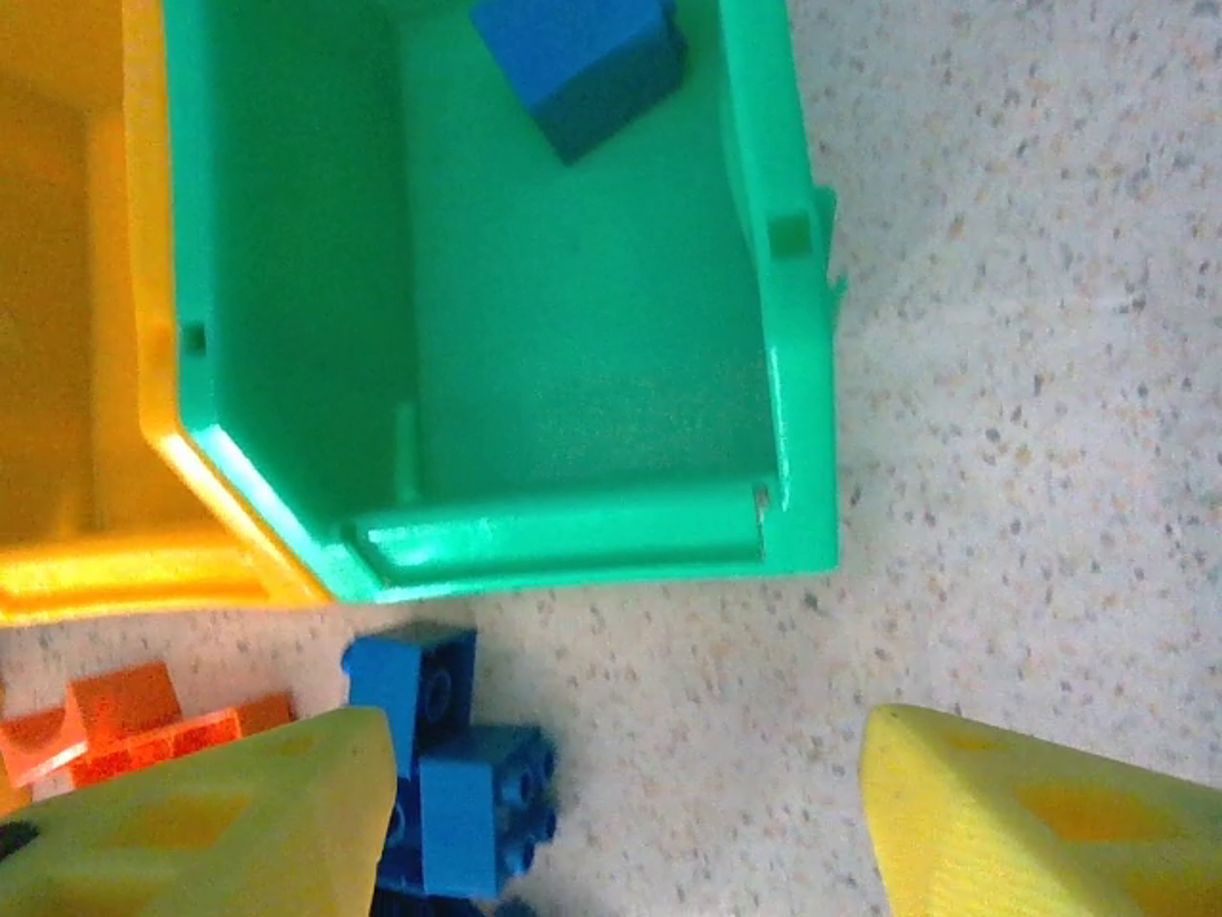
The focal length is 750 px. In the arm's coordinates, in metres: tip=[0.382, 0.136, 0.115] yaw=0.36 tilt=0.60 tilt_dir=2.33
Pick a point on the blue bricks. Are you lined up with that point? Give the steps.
Blue bricks: pixel (459, 774)
Going straight down, the gripper lands at: (727, 636)
Error right in the image ~ -0.060 m
Error up in the image ~ -0.031 m
Image right, in the arm's axes = (cos(yaw), sin(yaw)) = (cos(0.36), sin(0.36)) = (0.936, 0.352)
Image up, in the arm's axes = (-sin(yaw), cos(yaw)) = (-0.352, 0.936)
Move = error right * image right + error up * image up = -0.060 * (0.936, 0.352) + (-0.031) * (-0.352, 0.936) = (-0.045, -0.050) m
New position = tip + move = (0.382, 0.136) + (-0.045, -0.050) = (0.337, 0.086) m
Distance to move = sqrt((-0.045)**2 + (-0.050)**2) = 0.067 m
Lined up (within 0.02 m)? 0.067 >= 0.02, so no
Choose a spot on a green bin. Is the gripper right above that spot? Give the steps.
Green bin: pixel (573, 528)
Going straight down, the gripper lands at: (727, 636)
Error right in the image ~ -0.027 m
Error up in the image ~ 0.027 m
Image right, in the arm's axes = (cos(yaw), sin(yaw)) = (cos(0.36), sin(0.36)) = (0.936, 0.352)
Image up, in the arm's axes = (-sin(yaw), cos(yaw)) = (-0.352, 0.936)
Move = error right * image right + error up * image up = -0.027 * (0.936, 0.352) + 0.027 * (-0.352, 0.936) = (-0.035, 0.016) m
New position = tip + move = (0.382, 0.136) + (-0.035, 0.016) = (0.347, 0.152) m
Distance to move = sqrt((-0.035)**2 + 0.016**2) = 0.038 m
Lined up (within 0.02 m)? 0.038 >= 0.02, so no
